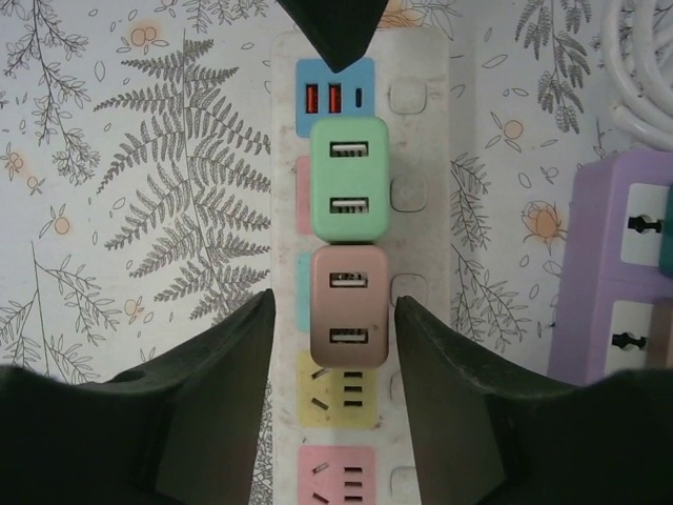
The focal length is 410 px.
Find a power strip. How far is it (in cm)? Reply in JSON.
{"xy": [421, 137], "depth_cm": 17.6}
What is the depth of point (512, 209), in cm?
20.4
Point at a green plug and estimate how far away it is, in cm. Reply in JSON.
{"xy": [350, 177], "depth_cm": 13.2}
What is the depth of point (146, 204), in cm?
21.4
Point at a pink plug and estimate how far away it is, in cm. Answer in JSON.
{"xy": [348, 307], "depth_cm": 13.3}
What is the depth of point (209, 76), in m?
0.211
